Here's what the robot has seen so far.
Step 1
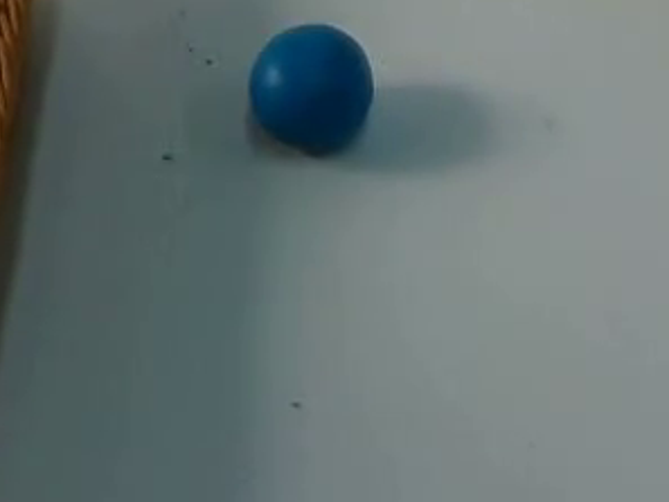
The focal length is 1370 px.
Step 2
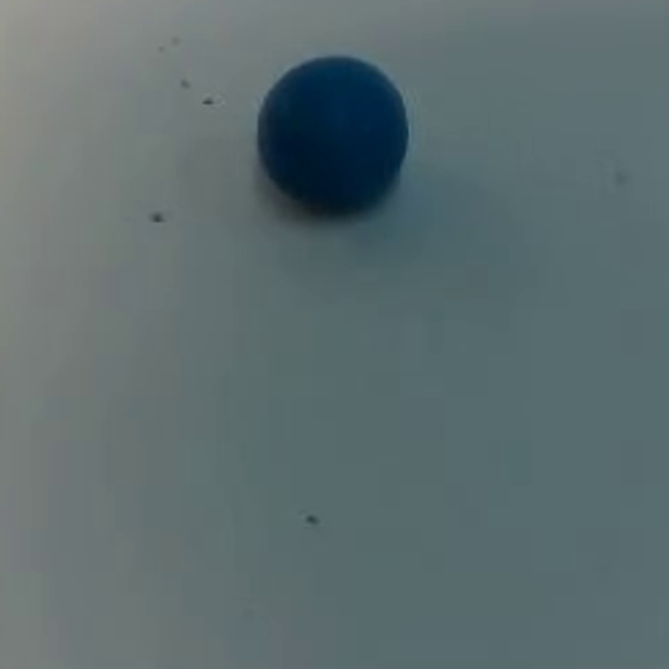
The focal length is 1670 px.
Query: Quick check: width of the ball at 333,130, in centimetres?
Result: 4.3
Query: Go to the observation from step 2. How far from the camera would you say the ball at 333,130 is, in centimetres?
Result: 46.1
